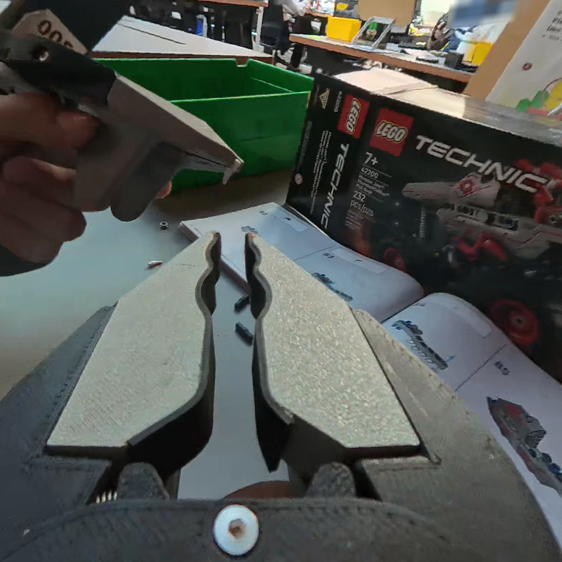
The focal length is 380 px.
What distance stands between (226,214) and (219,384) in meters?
0.210

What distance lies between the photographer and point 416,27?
109.07 inches

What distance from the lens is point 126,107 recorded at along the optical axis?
0.527 feet

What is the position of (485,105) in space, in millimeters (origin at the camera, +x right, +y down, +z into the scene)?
(158, -140, 320)

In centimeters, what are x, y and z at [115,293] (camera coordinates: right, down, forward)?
(-12.9, 1.0, 27.4)

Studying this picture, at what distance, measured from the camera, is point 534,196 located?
0.259 metres

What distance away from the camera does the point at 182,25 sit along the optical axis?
134.78 inches

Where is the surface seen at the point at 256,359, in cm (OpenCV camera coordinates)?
(-0.6, 1.8, 8.5)

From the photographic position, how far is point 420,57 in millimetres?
1858

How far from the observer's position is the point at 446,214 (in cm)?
30.1

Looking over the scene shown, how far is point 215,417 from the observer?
0.213 meters

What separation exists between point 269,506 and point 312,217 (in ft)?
1.225

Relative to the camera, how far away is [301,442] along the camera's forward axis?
0.230ft

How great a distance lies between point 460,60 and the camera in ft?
5.529

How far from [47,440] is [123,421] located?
13 mm
